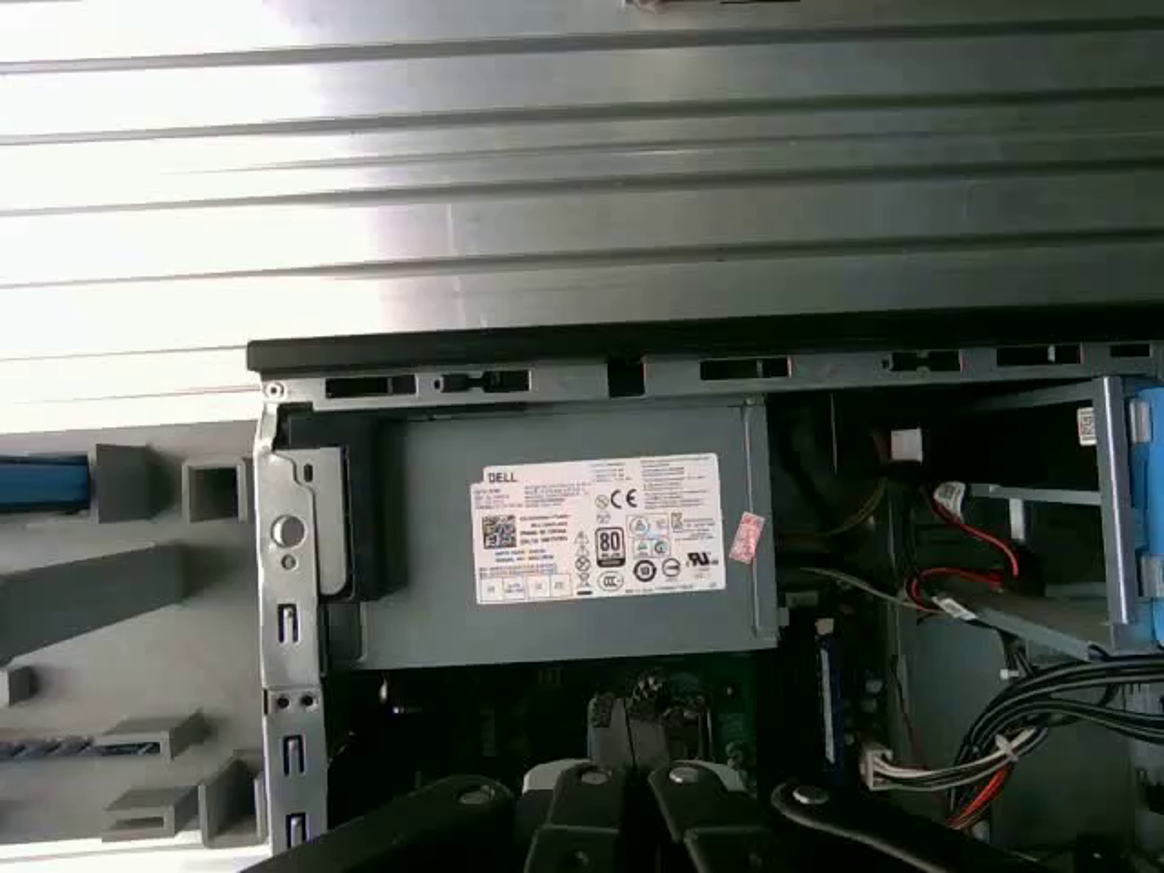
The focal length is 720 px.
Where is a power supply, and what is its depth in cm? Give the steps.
Pixel: (582, 530)
Edges: (400, 543), (736, 526)
Size in pixels = √((736 − 400)² + (543 − 526)²) = 336 px
Real size ≈ 10.3 cm
Distance from the camera = focal length × real size / size in pixels = 720 × 10.3 / 336 = 22.1 cm
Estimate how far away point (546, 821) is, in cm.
10.1
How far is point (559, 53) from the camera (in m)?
0.382
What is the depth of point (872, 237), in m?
0.382
